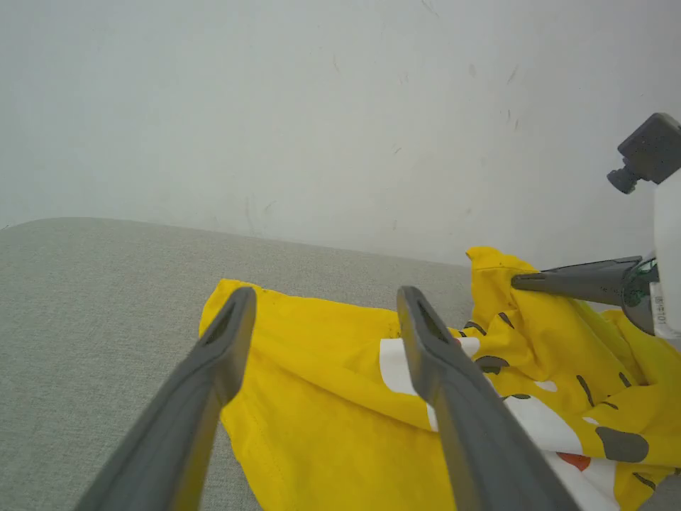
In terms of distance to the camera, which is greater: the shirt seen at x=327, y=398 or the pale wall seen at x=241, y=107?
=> pale wall
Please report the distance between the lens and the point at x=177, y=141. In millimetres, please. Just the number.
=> 555
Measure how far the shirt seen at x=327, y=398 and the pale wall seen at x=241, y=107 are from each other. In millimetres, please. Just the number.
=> 465
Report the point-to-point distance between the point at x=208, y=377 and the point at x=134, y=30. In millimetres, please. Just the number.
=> 597
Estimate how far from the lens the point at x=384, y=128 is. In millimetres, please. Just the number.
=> 556
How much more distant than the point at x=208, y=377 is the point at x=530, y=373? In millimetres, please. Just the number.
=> 200
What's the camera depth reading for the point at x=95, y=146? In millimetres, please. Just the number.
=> 553
